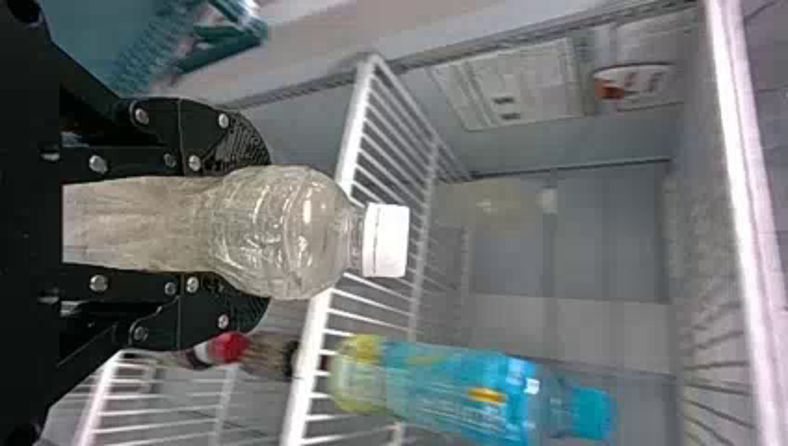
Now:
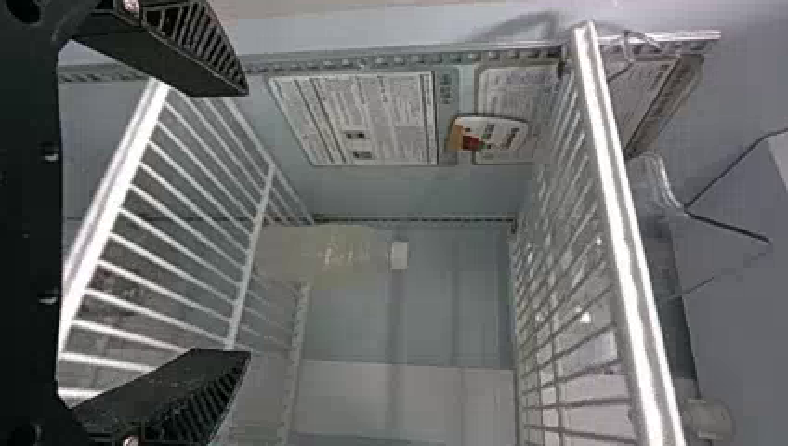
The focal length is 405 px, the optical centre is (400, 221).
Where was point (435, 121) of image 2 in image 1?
[576, 78]
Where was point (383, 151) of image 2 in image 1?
[530, 111]
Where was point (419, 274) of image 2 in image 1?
[570, 218]
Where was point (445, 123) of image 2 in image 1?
[585, 78]
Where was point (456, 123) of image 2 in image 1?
[596, 77]
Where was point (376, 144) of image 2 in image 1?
[522, 105]
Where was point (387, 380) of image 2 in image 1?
[544, 310]
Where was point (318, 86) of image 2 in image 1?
[470, 67]
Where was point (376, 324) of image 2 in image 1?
[532, 263]
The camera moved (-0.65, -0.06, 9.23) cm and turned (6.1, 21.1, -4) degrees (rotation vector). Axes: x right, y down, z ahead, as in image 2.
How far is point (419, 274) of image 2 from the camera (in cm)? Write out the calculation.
Match in image 1: (570, 218)
Lens distortion: small
Corrected for the turn = (570, 218) rotated by (-6.1, -21.1, 4) degrees = (411, 266)
Disparity in x = 411 - 419 = -8 px, too small to triangulate
Depth ~ 55.4 cm
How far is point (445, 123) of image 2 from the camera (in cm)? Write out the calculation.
Match in image 1: (585, 78)
Lens distortion: small
Corrected for the turn = (585, 78) rotated by (-6.1, -21.1, 4) degrees = (429, 142)
Disparity in y = 142 - 123 = 19 px
Pixels from centre = 142 - 221 = -79 px
Depth = (focal length * move down - pixels from centre * move ahead) / disparity = (405 * (-0.06) - (-79) * 9.23) / 19 = (-24.3 - (-729.17)) / 19 = 704.87 / 19 = 37.1 cm
